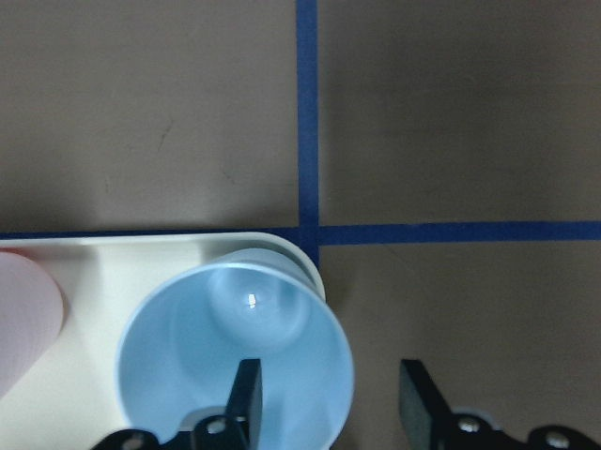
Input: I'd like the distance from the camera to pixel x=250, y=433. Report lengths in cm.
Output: 12.0 centimeters.
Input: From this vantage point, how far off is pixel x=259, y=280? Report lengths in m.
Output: 0.219 meters.
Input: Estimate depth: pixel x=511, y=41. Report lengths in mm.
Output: 207 millimeters.
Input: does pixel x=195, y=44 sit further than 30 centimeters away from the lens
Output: No.
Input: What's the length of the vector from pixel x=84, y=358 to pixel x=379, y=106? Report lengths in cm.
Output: 19.7 centimeters.
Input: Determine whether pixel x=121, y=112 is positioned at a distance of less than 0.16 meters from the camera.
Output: No.
